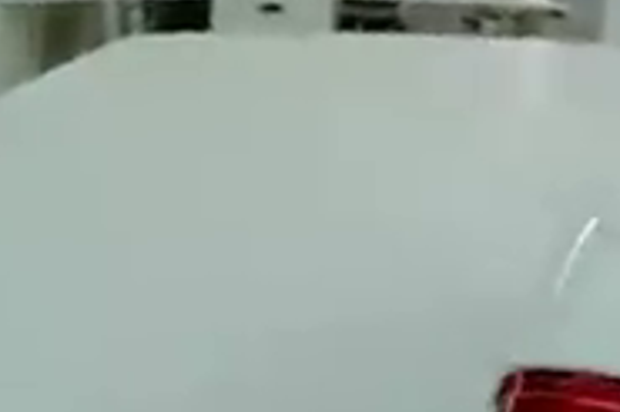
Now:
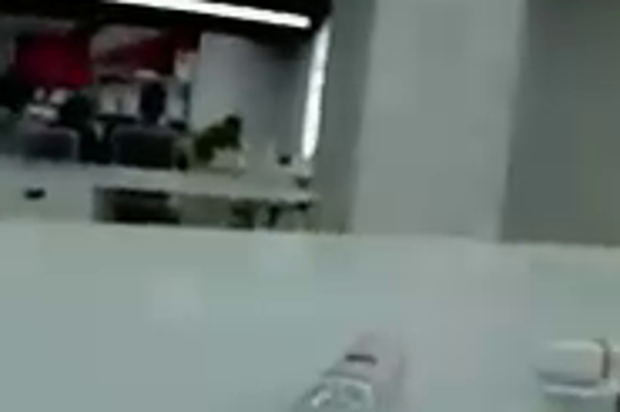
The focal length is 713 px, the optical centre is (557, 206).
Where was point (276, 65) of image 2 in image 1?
out of view
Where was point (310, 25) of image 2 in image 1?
out of view
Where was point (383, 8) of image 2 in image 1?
out of view
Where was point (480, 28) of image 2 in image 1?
out of view
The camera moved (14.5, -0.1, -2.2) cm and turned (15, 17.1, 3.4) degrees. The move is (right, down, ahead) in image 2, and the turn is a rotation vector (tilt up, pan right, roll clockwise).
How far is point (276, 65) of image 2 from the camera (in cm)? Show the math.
Same point in image 1: out of view, so can't triangulate
Depth: about 503.8 cm
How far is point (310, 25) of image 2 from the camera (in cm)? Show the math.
Same point in image 1: out of view, so can't triangulate
Depth: about 508.5 cm
